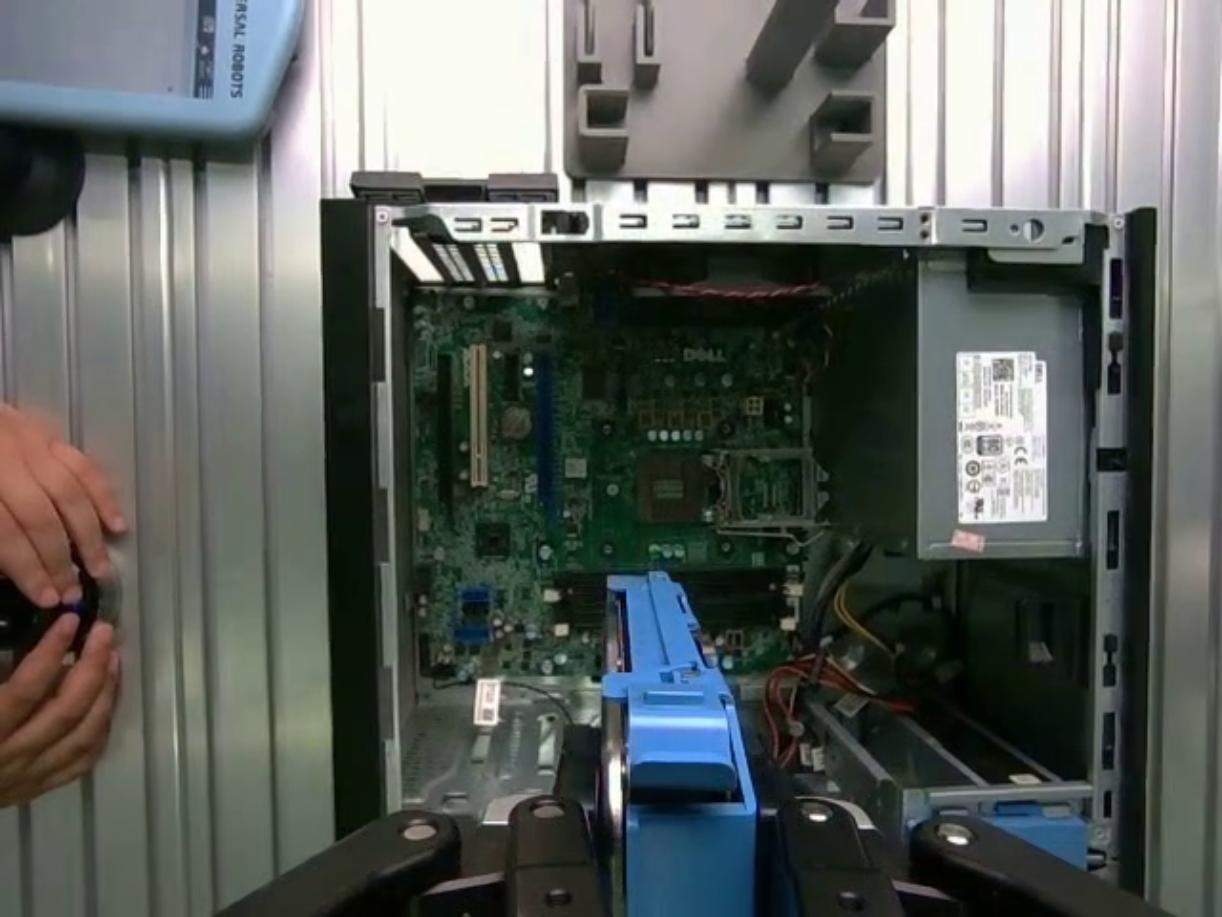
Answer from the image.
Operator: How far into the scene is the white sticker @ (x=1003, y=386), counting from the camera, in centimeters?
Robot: Approximately 33.9 cm.
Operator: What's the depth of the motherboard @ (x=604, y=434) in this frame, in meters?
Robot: Approximately 0.474 m.
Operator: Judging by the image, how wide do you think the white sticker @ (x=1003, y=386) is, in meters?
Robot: Approximately 0.042 m.
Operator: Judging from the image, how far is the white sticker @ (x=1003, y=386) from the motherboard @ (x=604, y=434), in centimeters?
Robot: Approximately 22.7 cm.
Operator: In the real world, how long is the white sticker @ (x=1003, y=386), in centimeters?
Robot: Approximately 7.7 cm.
